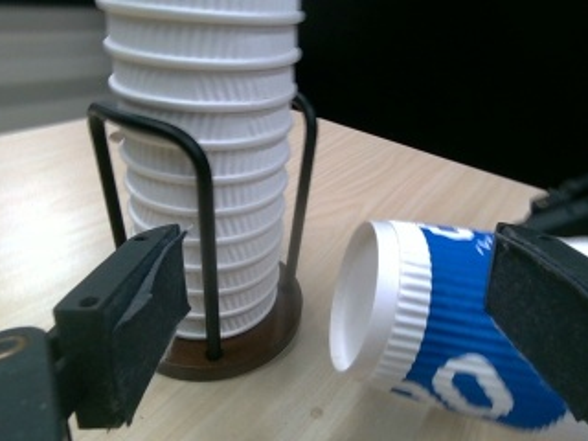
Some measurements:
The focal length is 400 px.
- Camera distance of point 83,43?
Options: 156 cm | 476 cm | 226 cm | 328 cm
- 156 cm
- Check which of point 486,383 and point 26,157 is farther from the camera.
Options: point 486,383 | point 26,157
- point 26,157
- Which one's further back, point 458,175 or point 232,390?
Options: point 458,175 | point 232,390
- point 458,175
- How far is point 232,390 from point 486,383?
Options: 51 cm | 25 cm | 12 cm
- 12 cm
